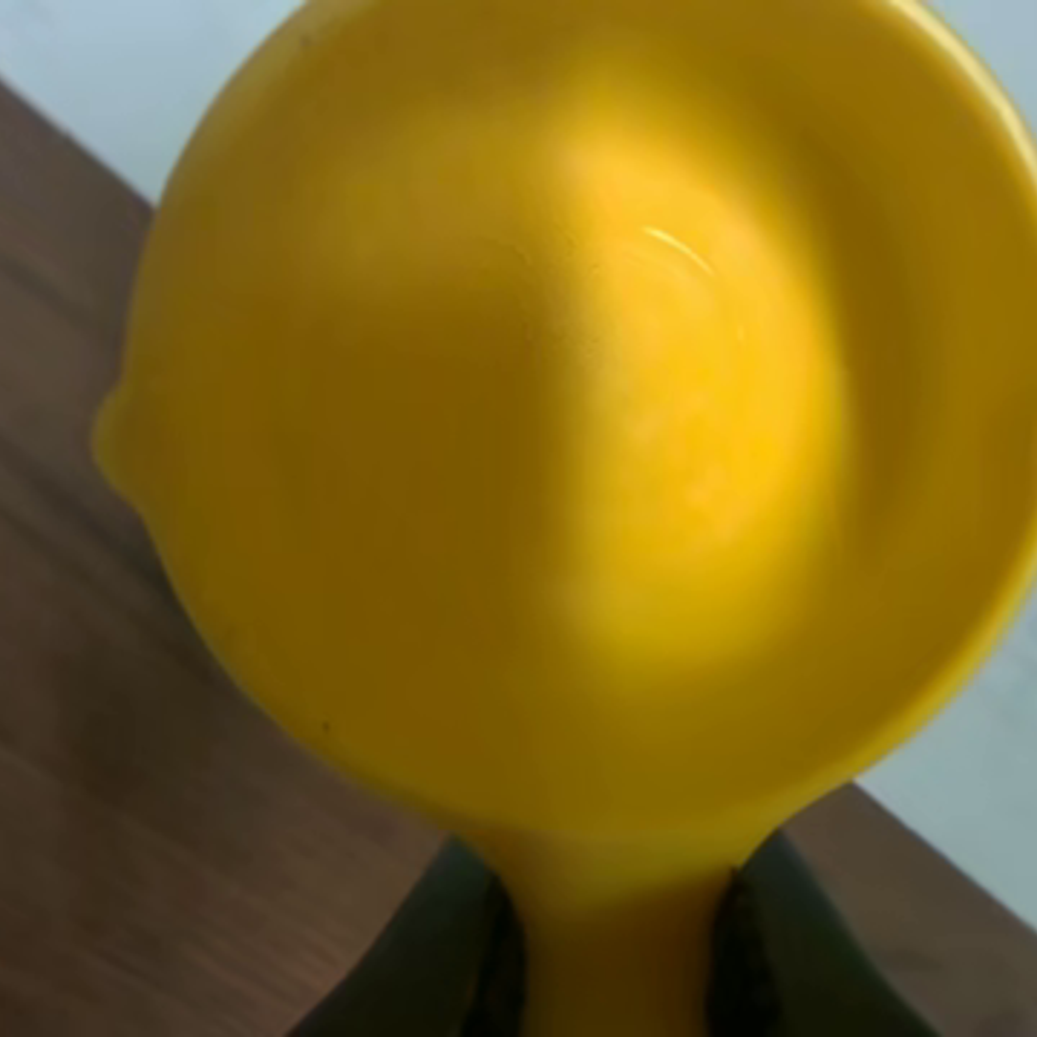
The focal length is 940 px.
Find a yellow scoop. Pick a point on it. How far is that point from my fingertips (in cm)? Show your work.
Where the fingertips would meet: at (619, 851), depth ≈ 9.5 cm
Yellow scoop: at (606, 422), depth ≈ 8.6 cm
Forward = object depth − fingertip depth = 8.6 − 9.5 = -0.9 cm
Right of the fingertips ≈ -0.1 cm
Down from the fingertips ≈ -4.3 cm
Straight-line distance = √(forward² + right² + down²) = √((-0.9)² + (-0.1)² + (-4.3)²) = 4.4 cm
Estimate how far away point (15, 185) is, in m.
0.354
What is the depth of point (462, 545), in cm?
8.6
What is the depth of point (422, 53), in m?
0.080
